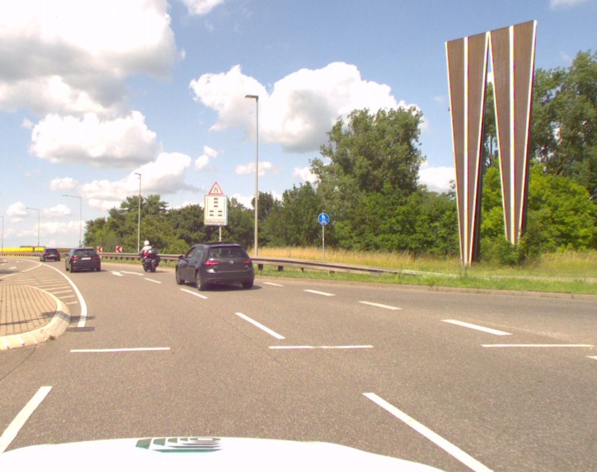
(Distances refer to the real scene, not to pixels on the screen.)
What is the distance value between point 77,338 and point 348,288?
9.90 metres

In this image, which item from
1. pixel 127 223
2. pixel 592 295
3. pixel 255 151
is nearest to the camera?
pixel 592 295

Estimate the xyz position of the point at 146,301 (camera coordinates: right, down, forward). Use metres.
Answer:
(-3.94, 1.69, 12.90)

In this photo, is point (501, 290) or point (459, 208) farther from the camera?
point (459, 208)

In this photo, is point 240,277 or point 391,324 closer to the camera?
point 391,324

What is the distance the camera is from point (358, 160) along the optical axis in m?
81.2

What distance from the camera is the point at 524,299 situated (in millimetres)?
13953

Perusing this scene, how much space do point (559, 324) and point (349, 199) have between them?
7271 cm

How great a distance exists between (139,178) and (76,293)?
112 feet

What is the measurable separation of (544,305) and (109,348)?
957cm

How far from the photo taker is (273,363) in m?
6.62

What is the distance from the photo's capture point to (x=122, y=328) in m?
8.89

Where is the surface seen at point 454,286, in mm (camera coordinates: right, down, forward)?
(4033, 1388, 15894)

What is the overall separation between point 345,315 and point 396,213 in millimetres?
56050

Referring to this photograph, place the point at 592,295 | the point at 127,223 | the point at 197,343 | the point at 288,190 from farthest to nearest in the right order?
the point at 288,190, the point at 127,223, the point at 592,295, the point at 197,343

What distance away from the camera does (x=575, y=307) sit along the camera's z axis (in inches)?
499

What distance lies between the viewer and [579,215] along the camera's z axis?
56.0 metres

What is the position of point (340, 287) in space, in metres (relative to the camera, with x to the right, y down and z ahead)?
(1.08, 1.56, 16.60)

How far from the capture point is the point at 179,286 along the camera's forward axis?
56.3ft

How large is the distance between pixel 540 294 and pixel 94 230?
61.0 m

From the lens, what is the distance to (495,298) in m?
14.1

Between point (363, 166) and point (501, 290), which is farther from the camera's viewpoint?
point (363, 166)

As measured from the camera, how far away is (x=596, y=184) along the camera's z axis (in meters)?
67.1
